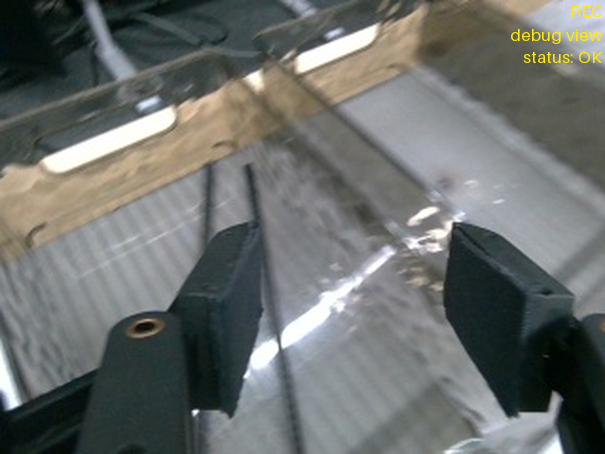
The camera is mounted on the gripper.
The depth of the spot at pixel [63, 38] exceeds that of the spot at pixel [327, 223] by 1254 millimetres.
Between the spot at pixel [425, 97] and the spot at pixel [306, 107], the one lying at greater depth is the spot at pixel [425, 97].
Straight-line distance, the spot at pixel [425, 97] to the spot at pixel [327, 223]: 179 millimetres.
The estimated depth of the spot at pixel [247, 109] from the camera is 259 millimetres.
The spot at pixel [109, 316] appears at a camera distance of 238 millimetres.
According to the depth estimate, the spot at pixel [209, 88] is 270 millimetres from the camera.
